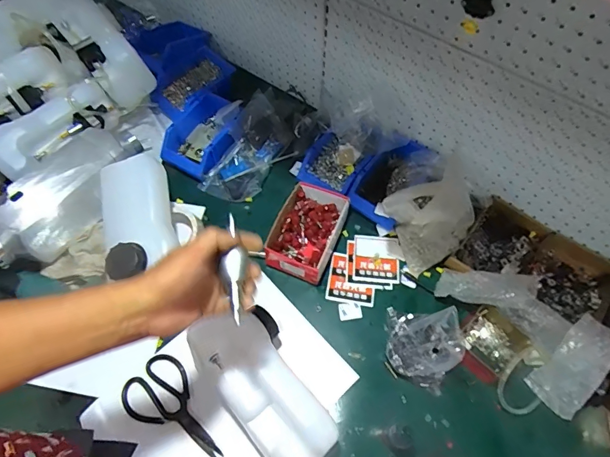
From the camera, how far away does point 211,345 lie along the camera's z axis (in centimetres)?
62.0

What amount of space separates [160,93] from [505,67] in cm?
70.9

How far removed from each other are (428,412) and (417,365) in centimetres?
9.2

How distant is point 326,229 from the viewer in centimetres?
81.2

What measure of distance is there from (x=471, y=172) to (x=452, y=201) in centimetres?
25.4

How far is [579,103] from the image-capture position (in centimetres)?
58.7

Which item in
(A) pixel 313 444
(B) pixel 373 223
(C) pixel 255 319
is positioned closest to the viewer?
(A) pixel 313 444

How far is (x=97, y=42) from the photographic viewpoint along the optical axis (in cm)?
78.1

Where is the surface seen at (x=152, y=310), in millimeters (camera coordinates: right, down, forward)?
(-144, 78, 384)

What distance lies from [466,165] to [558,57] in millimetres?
282

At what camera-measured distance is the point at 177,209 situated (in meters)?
0.812

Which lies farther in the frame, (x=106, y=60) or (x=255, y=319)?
(x=106, y=60)

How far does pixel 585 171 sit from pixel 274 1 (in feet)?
2.199

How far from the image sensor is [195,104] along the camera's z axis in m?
0.911

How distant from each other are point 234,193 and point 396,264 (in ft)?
1.187

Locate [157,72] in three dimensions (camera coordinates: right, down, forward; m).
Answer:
(-0.351, -0.372, 0.966)

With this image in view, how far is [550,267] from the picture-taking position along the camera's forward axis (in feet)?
2.564

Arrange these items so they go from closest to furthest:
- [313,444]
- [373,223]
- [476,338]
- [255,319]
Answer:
[313,444] → [255,319] → [476,338] → [373,223]

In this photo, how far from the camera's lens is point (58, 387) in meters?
0.664

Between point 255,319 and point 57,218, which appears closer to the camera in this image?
point 255,319

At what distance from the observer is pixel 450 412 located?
2.221ft

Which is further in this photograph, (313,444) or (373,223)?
(373,223)

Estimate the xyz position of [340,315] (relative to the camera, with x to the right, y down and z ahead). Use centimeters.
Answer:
(6.7, 16.2, 75.9)
